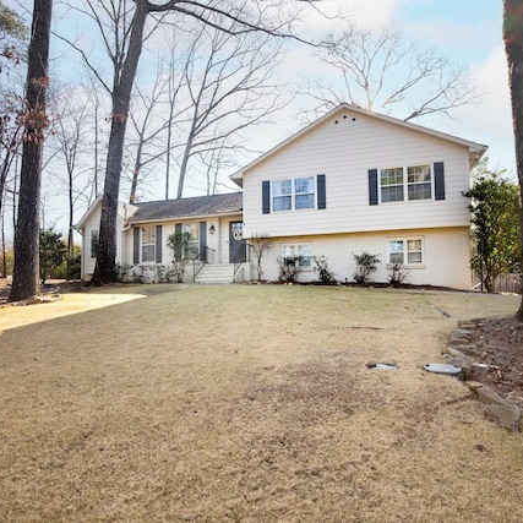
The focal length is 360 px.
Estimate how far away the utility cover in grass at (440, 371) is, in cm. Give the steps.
Opposite edges: (423, 366), (463, 376)
Real size ≈ 36.0 cm
Apparent size = √((463 − 423)² + (376 − 366)²) = 41 px
Depth = focal length × real size / apparent size = 360 × 36.0 / 41 = 316.1 cm
